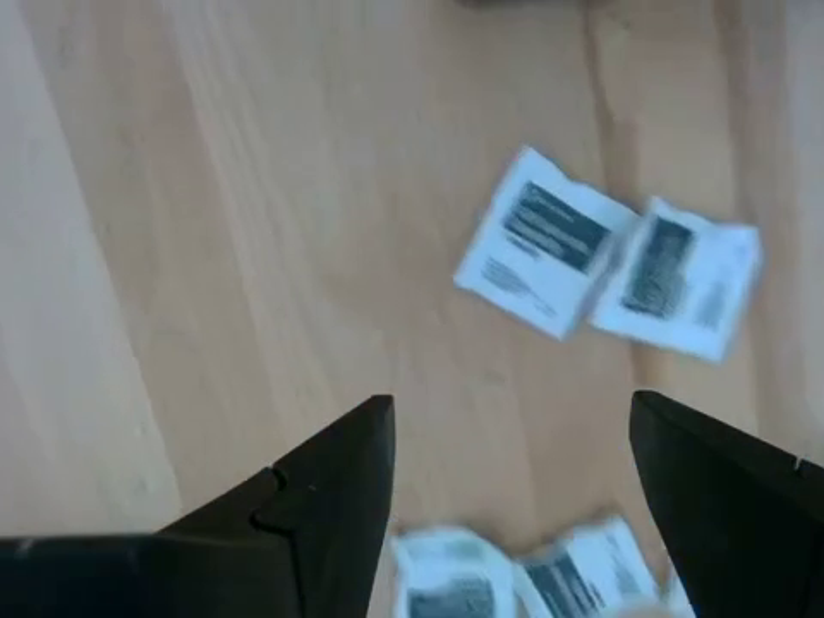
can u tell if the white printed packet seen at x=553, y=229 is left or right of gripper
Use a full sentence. The side of the gripper that the white printed packet seen at x=553, y=229 is on is the right.
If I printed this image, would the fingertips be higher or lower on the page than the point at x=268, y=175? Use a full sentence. The fingertips are lower in the image.
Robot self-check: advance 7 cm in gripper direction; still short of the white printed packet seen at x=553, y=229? yes
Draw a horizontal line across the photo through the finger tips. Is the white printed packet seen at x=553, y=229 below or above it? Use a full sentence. The white printed packet seen at x=553, y=229 appears above the finger tips in the photo.
